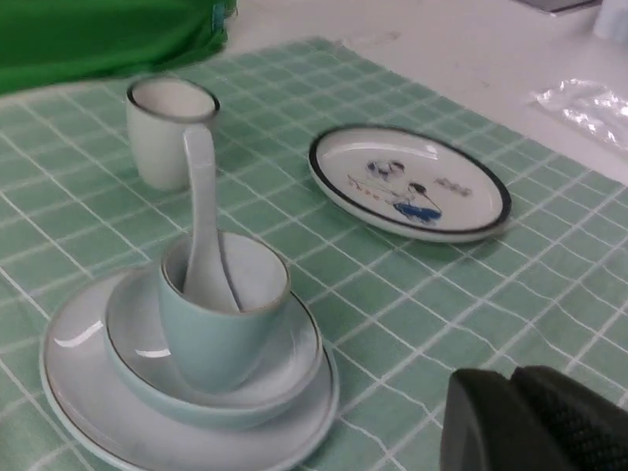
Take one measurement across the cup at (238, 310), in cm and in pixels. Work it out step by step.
Physical span ~ 6.9 cm
Edge pixels: (159, 314), (283, 309)
Span in pixels = sqrt((283 - 159)**2 + (314 - 309)**2) = 124 px
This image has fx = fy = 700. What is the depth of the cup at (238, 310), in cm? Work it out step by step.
Distance from the camera = focal length * physical span / span in pixels = 700 * 6.9 / 124 = 39.0 cm
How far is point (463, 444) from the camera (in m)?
0.11
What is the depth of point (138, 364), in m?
0.41
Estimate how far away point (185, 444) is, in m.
0.38
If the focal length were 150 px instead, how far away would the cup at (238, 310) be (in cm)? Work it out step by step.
Distance from the camera = focal length * physical span / span in pixels = 150 * 6.9 / 124 = 8.3 cm
